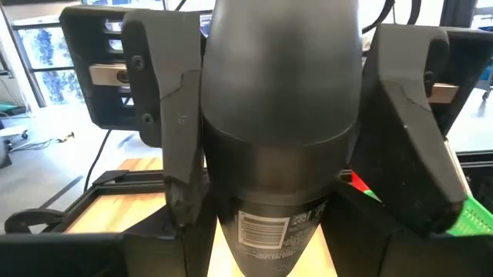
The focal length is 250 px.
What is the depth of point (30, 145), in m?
3.364
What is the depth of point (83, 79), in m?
0.115
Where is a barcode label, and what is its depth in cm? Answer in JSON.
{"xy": [260, 230], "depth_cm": 8.1}
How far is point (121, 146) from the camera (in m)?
3.152
